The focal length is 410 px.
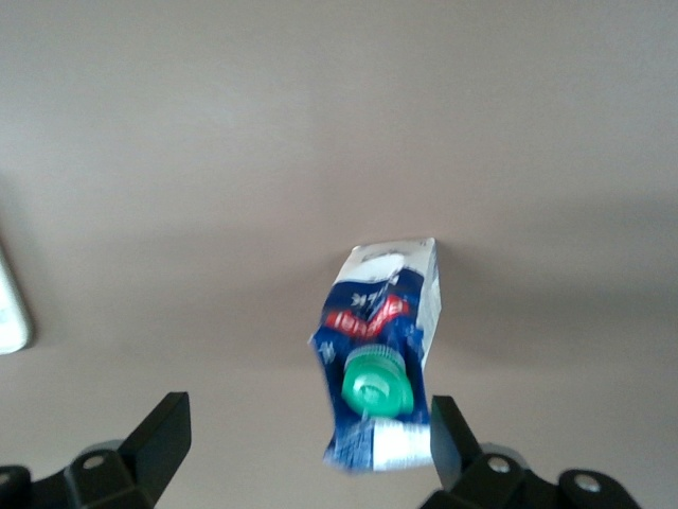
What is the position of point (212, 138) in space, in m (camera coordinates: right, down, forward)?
(-0.123, -0.112, 0.391)

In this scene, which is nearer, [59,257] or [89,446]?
[59,257]

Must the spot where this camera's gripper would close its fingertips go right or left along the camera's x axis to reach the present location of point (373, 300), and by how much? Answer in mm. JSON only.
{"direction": "right", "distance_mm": 29}

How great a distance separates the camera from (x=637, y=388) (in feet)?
1.181

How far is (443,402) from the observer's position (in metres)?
0.138

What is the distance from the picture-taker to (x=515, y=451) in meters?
0.404

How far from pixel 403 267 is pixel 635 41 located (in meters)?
0.239

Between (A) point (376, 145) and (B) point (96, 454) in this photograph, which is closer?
(B) point (96, 454)

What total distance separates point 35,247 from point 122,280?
11.9 centimetres

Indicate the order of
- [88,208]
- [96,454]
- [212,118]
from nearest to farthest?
[96,454]
[212,118]
[88,208]

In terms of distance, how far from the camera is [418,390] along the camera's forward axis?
0.200 metres

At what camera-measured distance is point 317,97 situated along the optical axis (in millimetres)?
358

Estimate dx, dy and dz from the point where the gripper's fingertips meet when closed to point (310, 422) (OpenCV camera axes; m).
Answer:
(-0.023, 0.124, 0.288)

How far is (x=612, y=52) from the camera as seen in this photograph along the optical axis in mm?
300

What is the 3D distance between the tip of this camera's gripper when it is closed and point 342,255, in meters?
0.236

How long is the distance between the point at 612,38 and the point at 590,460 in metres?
0.368

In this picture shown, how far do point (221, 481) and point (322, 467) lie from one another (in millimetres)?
140

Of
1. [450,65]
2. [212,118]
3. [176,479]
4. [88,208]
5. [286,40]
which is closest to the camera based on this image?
[450,65]

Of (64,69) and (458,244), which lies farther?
(64,69)

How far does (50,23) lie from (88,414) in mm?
454

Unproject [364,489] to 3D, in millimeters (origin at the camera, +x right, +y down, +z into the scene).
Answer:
(26, 263, 459)

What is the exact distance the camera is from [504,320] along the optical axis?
14.63 inches

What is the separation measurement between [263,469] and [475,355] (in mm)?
289

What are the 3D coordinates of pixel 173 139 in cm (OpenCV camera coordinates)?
(-16.5, -11.4, 40.0)

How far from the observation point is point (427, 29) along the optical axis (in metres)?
0.324

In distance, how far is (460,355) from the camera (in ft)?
1.281

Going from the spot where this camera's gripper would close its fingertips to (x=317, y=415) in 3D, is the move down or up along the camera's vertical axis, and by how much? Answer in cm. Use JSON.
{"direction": "down", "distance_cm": 11.4}
